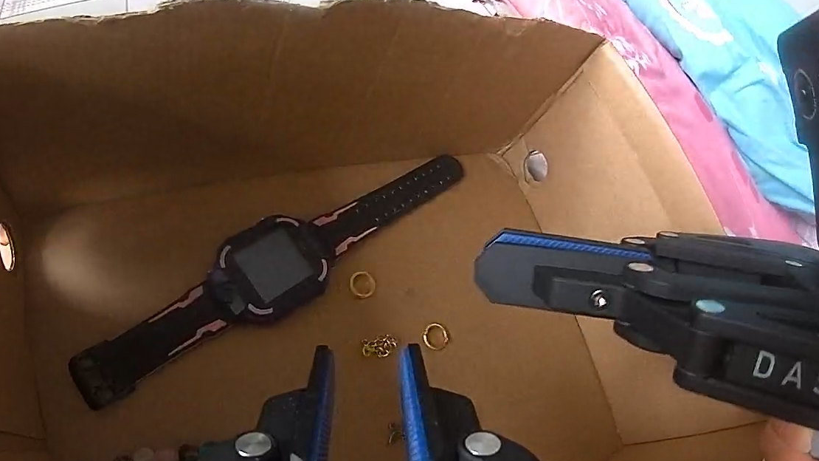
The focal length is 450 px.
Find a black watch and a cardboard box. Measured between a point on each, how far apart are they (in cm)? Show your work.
Black watch: at (268, 270), depth ≈ 19.3 cm
Cardboard box: at (125, 143), depth ≈ 16.2 cm
Offset across the image ≈ 7.6 cm
Depth offset = 19.3 − 16.2 = 3.1 cm
Straight-line distance = √(offset across the image² + depth offset²) = √(7.6² + 3.1²) = 8.2 cm
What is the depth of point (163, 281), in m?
0.188
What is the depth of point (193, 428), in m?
0.167
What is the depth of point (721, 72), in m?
0.445
